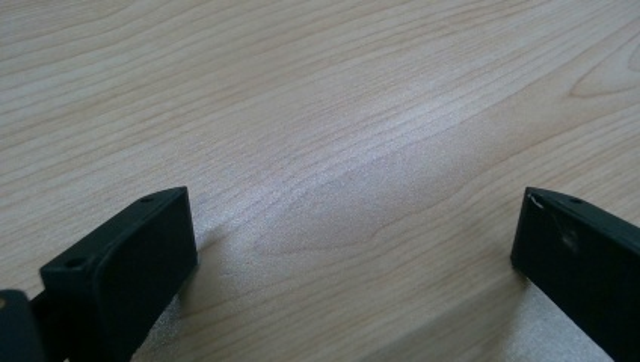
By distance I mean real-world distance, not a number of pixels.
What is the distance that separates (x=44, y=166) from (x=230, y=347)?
0.092 metres

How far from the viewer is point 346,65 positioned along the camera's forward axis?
0.136 metres

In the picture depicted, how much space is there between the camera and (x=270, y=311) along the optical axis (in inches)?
3.80

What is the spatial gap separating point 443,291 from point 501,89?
0.281ft

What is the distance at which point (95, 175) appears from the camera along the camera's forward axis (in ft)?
0.373

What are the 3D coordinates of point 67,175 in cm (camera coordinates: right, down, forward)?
(-8.8, -0.2, 11.4)

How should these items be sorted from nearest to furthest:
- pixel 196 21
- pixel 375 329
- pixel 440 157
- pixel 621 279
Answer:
pixel 621 279, pixel 375 329, pixel 440 157, pixel 196 21

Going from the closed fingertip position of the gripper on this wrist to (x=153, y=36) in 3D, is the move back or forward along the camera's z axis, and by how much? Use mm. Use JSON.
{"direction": "forward", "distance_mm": 28}

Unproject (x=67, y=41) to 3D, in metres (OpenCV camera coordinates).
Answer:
(-0.109, -0.060, 0.140)

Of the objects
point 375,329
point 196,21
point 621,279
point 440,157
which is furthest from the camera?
point 196,21

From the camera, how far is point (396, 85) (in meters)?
0.132

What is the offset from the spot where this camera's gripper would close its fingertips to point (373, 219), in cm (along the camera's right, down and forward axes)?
(0.8, 0.5, -0.5)

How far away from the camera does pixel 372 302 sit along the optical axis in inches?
3.85

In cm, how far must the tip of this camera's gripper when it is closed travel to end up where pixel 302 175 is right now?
1.8

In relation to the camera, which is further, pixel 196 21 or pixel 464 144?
pixel 196 21

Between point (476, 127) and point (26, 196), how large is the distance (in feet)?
0.530

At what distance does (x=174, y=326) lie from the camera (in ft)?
0.310

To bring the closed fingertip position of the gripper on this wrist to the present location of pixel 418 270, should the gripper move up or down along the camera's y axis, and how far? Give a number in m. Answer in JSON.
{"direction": "down", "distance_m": 0.020}

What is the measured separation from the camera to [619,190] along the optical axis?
113 mm

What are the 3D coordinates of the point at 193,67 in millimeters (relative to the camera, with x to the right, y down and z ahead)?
(-52, -47, 135)

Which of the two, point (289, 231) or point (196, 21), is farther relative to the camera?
point (196, 21)

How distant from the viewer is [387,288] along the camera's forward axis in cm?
10.0

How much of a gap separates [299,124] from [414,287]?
69 mm

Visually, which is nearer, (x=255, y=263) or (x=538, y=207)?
(x=538, y=207)

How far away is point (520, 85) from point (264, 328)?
13.3cm

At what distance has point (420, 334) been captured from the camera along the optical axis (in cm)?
9.5

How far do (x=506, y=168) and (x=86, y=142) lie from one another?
15.3 centimetres
